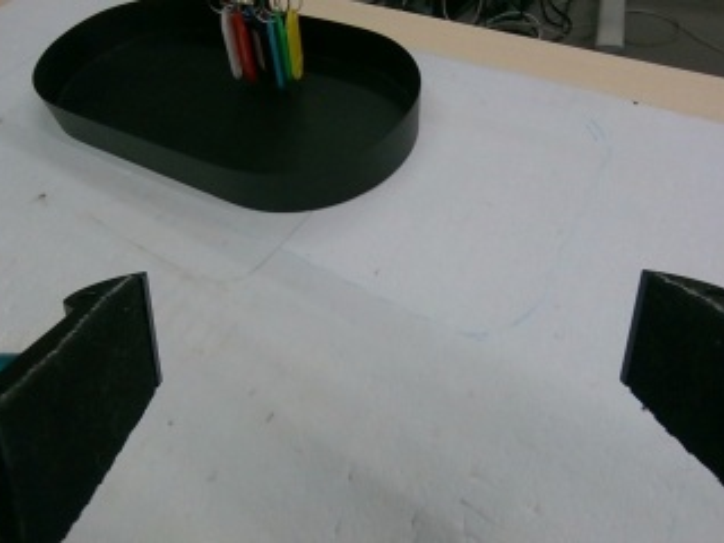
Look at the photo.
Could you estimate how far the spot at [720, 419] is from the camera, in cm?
7.7 centimetres.

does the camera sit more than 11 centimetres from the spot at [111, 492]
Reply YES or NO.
YES.

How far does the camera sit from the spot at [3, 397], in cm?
5.3 centimetres.

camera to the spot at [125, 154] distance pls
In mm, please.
315 millimetres.

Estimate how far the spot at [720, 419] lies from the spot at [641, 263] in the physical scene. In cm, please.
18.7 centimetres.

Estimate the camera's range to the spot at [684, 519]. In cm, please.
17.9 centimetres.

